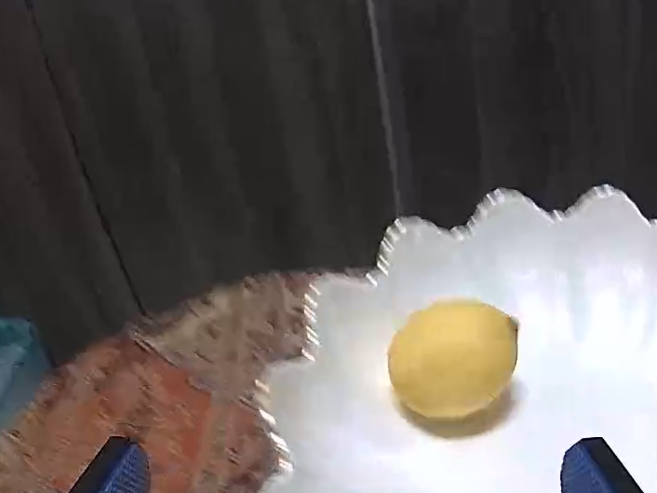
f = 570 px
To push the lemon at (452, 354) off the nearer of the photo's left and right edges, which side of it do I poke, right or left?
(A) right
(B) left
(B)

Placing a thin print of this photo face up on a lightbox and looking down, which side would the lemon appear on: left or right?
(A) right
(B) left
(A)

